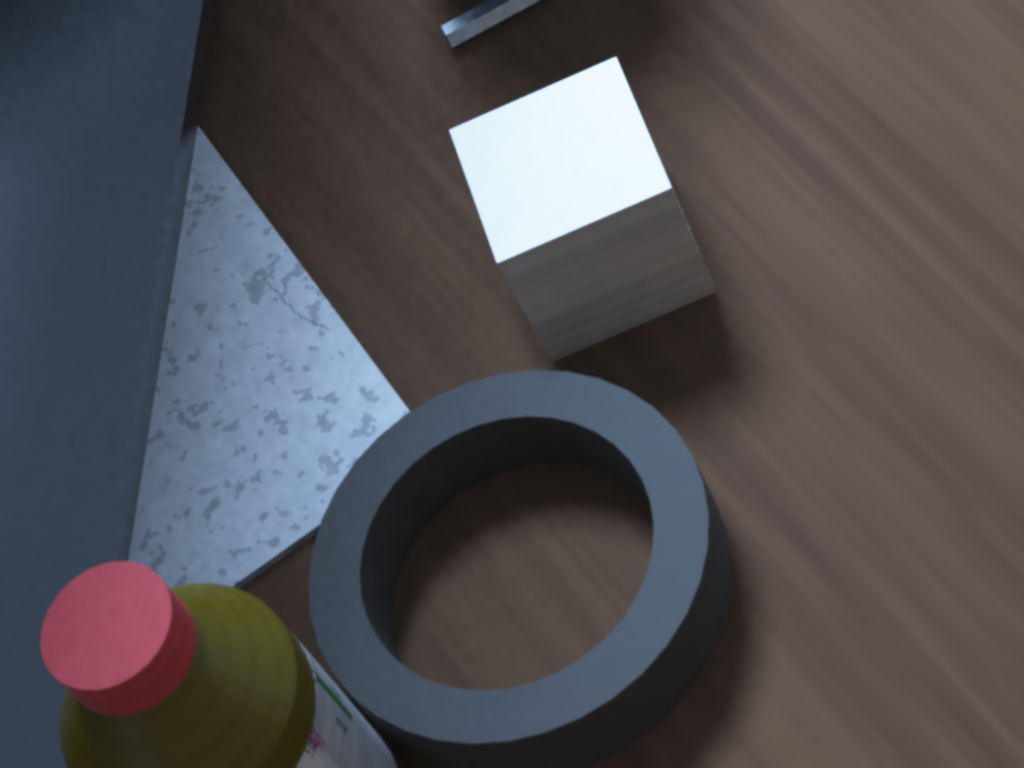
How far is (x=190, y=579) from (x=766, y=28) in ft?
0.73

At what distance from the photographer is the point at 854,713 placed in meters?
0.61

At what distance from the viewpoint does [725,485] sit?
650 millimetres

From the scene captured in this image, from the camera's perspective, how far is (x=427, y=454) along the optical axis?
0.65 metres

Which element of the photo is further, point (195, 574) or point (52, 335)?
point (52, 335)

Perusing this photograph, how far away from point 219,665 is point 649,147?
18.7cm

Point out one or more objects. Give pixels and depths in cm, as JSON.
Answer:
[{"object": "cube", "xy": [581, 210], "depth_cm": 64.9}]

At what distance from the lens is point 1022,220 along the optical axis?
0.66m

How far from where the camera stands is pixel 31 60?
0.79m

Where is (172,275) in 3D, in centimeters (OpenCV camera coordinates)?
(-9.8, -3.1, 73.9)

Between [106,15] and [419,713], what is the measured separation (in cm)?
28.2

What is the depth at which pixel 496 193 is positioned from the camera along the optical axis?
2.165ft

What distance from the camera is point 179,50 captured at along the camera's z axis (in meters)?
0.78

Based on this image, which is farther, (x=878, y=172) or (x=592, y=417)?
(x=878, y=172)

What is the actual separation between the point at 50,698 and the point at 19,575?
0.133 ft

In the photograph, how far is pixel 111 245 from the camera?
74.1cm

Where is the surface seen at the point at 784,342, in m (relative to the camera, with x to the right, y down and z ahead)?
(0.071, -0.011, 0.667)

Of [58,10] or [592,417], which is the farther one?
[58,10]
